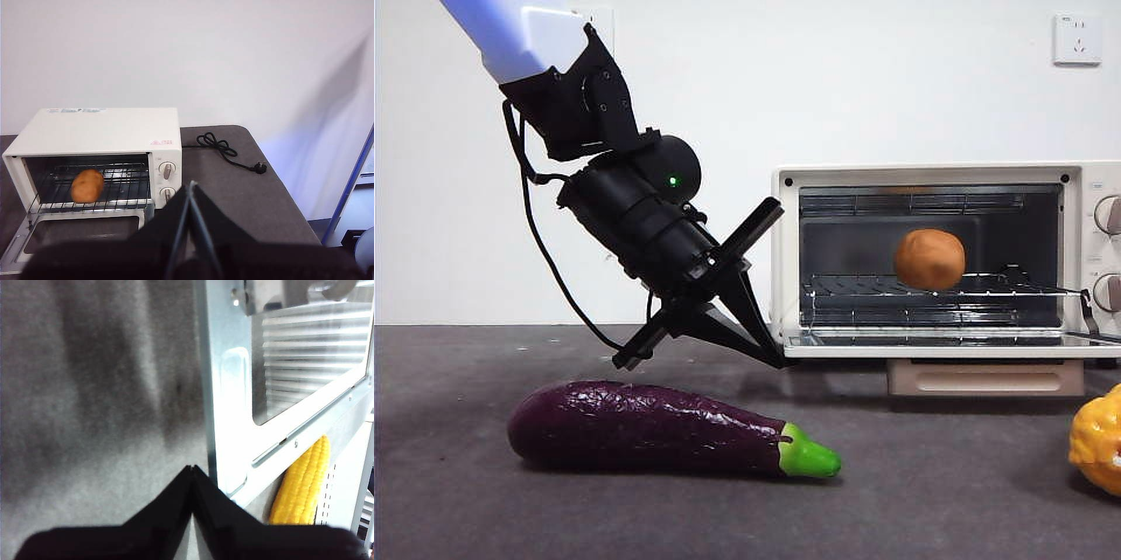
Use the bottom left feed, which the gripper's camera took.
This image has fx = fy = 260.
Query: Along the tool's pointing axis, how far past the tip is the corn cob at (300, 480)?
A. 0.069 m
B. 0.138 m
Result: B
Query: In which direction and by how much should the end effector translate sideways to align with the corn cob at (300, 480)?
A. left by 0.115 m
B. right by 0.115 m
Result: B
